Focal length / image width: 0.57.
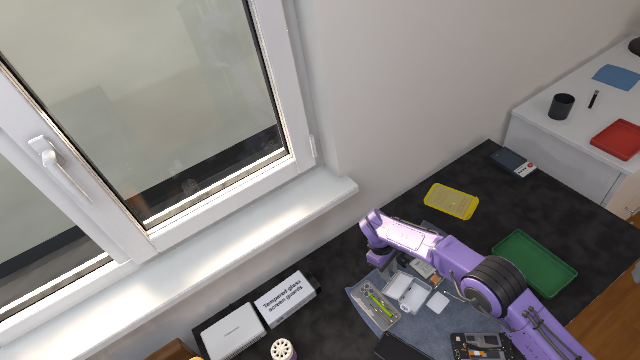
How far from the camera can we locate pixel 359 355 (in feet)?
3.34

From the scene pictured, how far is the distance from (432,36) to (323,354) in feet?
3.02

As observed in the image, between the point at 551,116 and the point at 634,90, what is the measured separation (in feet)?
1.21

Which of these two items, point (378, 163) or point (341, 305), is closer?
point (341, 305)

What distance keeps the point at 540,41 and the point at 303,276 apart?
46.01 inches

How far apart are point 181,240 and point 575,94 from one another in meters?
1.55

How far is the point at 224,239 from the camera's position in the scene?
1.05 m

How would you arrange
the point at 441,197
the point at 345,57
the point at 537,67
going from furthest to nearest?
the point at 537,67
the point at 441,197
the point at 345,57

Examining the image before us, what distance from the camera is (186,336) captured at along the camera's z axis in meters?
1.18

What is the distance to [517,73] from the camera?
4.484ft

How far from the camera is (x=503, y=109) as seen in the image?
146.8cm

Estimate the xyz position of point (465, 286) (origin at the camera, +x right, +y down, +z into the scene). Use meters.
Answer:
(0.271, 0.198, 0.691)

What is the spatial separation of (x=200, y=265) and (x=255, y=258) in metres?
0.19

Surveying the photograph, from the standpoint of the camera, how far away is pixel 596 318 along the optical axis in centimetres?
168.8

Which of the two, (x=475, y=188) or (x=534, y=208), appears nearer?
(x=534, y=208)

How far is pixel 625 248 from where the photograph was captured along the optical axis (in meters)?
1.11

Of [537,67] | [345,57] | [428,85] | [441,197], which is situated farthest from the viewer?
[537,67]

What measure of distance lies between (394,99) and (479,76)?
1.246 ft

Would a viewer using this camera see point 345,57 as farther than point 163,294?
No

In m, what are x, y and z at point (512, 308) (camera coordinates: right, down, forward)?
(0.332, 0.221, 0.640)

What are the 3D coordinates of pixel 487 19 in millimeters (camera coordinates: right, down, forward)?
(492, -471, 1091)

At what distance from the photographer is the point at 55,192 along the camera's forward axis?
774mm

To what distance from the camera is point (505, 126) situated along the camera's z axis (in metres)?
1.57
